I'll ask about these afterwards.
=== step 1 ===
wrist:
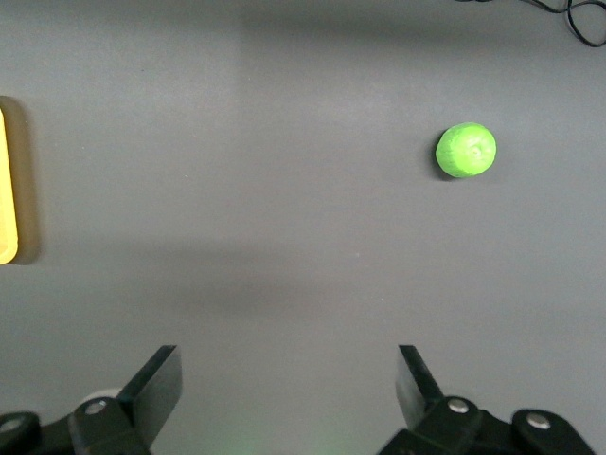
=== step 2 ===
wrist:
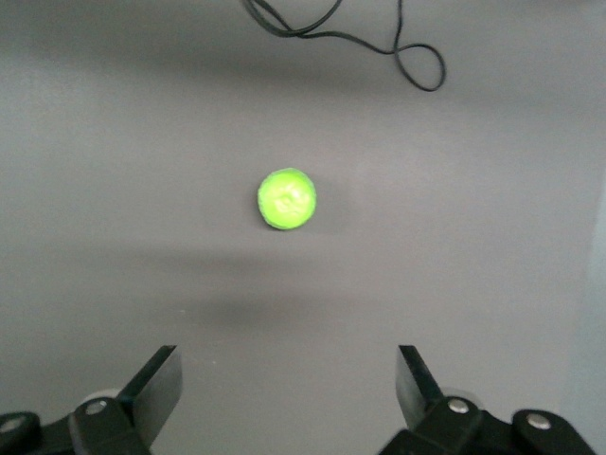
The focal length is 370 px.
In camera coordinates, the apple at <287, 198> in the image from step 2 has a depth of 0.416m.
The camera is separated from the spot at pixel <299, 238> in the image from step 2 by 0.498m.
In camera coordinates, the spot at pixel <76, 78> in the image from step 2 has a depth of 0.456m.
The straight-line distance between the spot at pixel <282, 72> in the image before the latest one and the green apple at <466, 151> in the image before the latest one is 0.279m.
